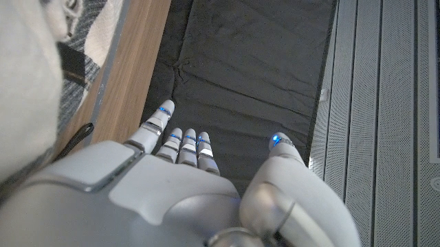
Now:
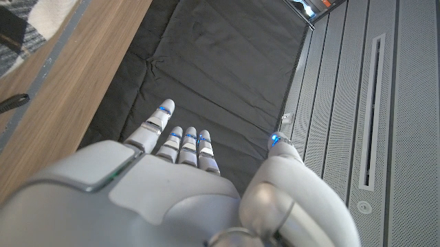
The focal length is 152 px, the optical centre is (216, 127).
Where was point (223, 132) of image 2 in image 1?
[258, 123]
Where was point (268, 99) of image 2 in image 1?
[302, 79]
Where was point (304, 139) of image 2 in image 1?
[346, 113]
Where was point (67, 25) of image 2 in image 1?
[110, 48]
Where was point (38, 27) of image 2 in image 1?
[93, 56]
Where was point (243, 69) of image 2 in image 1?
[269, 52]
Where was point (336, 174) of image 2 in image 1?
[395, 147]
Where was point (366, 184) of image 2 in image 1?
[439, 157]
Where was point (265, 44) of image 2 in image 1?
[290, 18]
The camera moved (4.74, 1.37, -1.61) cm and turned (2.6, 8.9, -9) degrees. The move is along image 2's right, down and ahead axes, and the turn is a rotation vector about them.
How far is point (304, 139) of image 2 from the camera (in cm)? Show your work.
In image 1: (346, 113)
Lens distortion: small
Corrected for the turn = (346, 113) rotated by (-2.6, -8.9, 9) degrees = (310, 138)
Disparity in x = 310 − 304 = 6 px, too small to triangulate
Estimated depth ≈ 160.0 cm
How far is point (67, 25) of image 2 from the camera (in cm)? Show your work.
In image 1: (110, 48)
Lens distortion: small, but non-square pixels can throw off triangulation
Estimated depth ≈ 23.9 cm
